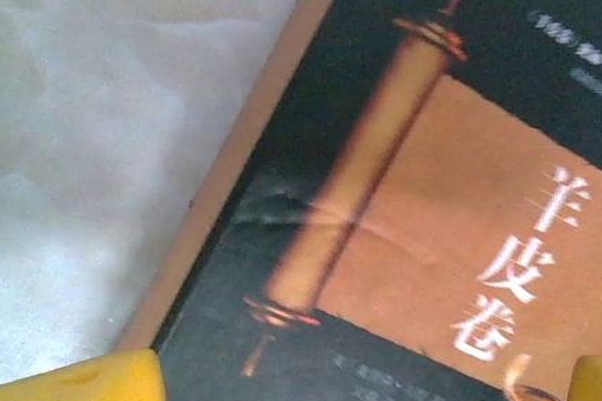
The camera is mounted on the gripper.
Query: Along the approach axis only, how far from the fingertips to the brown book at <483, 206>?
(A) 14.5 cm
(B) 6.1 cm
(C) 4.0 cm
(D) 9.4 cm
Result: C
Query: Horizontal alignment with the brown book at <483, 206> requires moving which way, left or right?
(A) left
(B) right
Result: B
